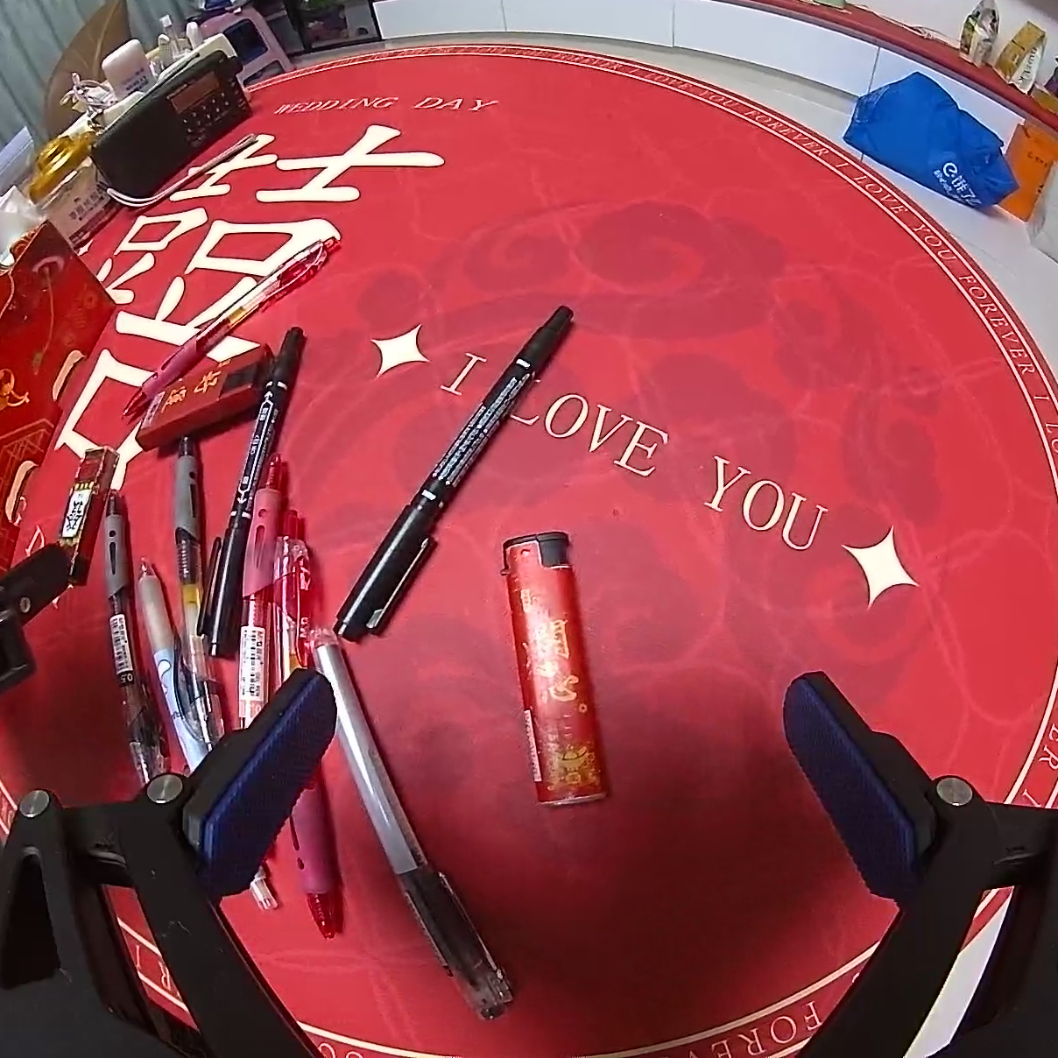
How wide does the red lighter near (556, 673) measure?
I'd put it at 1.9 cm.

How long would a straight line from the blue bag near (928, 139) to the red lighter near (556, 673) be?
Roughly 135.1 cm.

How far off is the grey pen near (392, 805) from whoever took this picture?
About 13.3 cm from the camera.

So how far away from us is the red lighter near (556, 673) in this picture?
Roughly 14.2 cm.

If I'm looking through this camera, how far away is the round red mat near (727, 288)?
The depth is 20.2 cm.

